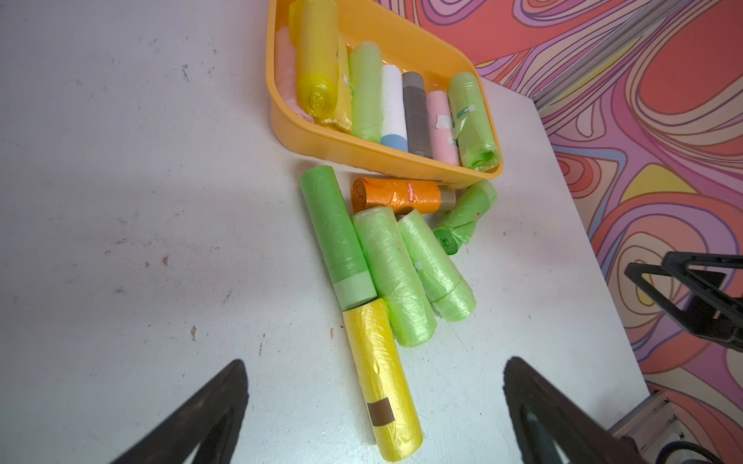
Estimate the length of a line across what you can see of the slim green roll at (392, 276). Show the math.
Real size ~ 4.6 cm
Edges: (374, 284), (414, 269)
Apparent size = sqrt((414 - 374)**2 + (284 - 269)**2) = 43 px
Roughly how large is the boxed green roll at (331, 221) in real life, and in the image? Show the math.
Real size ~ 14.4 cm
Edges: (313, 168), (360, 304)
Apparent size = sqrt((360 - 313)**2 + (304 - 168)**2) = 144 px
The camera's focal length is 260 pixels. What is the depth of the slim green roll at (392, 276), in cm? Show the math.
Distance from the camera = focal length * real size / apparent size = 260 * 4.6 / 43 = 27.8 cm
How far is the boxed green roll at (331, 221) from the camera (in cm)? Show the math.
Distance from the camera = focal length * real size / apparent size = 260 * 14.4 / 144 = 26.0 cm
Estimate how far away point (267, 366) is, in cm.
23.5
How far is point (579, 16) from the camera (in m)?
0.57
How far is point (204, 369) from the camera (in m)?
0.21
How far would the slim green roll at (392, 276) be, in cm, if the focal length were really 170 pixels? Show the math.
Distance from the camera = focal length * real size / apparent size = 170 * 4.6 / 43 = 18.2 cm
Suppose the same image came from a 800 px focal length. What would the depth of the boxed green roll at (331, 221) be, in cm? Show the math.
Distance from the camera = focal length * real size / apparent size = 800 * 14.4 / 144 = 80.0 cm
